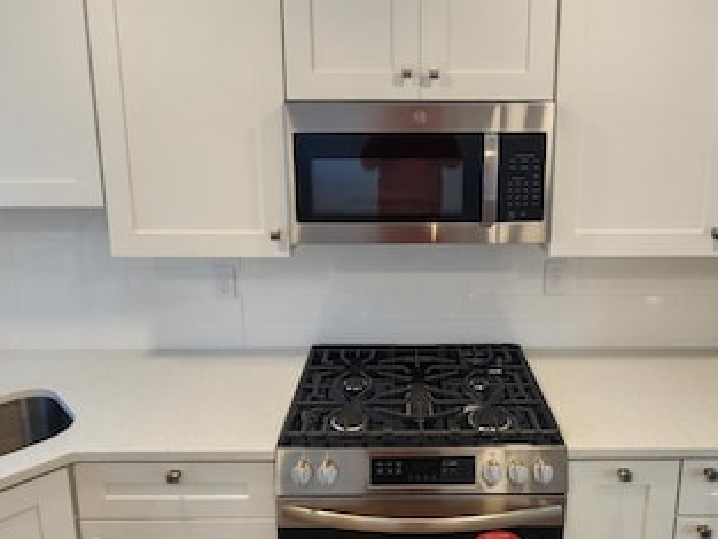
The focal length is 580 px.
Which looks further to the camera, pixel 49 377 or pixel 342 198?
pixel 49 377

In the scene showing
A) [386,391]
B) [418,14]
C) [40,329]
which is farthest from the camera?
[40,329]

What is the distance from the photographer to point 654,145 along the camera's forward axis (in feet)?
5.10

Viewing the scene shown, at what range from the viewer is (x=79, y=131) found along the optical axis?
1719 millimetres

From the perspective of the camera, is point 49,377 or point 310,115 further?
point 49,377

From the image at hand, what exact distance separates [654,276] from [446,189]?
899 millimetres

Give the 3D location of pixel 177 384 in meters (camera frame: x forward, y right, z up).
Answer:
(1.94, -0.55, -0.34)

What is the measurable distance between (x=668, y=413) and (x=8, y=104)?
6.76 ft

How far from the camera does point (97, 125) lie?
5.61 feet

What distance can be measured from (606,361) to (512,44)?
1119mm

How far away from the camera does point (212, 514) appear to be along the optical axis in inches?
65.0

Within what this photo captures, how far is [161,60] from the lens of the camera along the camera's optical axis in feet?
5.34

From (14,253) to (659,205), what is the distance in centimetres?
212

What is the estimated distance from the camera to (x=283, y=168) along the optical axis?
168 cm

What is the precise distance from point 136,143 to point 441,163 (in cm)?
87

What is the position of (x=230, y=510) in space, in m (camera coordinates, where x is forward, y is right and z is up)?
(1.64, -0.32, -0.62)

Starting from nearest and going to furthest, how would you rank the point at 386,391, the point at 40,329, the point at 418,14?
the point at 418,14 → the point at 386,391 → the point at 40,329

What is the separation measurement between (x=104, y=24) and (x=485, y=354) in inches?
60.0

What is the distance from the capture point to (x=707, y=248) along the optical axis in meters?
1.62

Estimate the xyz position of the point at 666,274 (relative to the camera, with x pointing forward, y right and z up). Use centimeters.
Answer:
(195, 108, -1)

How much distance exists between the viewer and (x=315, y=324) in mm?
2116

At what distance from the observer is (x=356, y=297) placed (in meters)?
2.08
